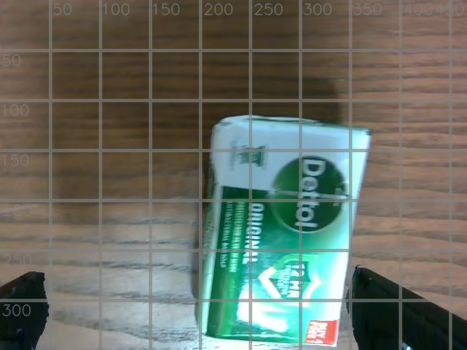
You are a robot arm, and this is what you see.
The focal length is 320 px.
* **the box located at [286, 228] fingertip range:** 0.04 m
